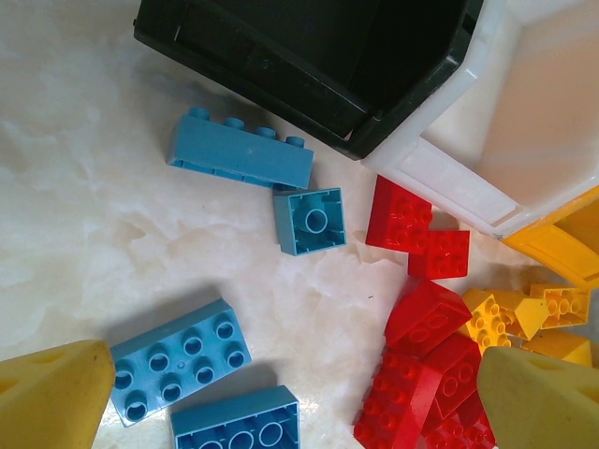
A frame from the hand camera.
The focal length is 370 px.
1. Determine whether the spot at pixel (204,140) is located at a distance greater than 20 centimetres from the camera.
No.
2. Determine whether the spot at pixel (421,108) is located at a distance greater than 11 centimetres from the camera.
Yes.
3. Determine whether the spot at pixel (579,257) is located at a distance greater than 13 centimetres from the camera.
Yes.
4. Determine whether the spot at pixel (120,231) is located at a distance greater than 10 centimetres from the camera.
Yes.
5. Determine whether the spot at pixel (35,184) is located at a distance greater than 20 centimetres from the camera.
No.
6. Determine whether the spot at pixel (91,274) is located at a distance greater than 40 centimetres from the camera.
No.
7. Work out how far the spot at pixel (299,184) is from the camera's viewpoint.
17.7 centimetres.
